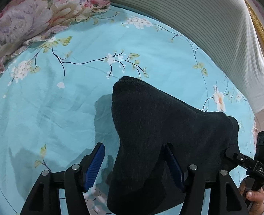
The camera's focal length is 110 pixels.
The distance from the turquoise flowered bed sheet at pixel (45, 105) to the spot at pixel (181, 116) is 20.2 centimetres.
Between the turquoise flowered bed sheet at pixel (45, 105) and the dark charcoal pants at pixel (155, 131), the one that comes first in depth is the dark charcoal pants.
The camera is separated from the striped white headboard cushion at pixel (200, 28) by 28.0 centimetres.
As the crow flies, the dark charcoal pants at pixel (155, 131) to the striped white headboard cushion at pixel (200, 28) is 42.0 centimetres.
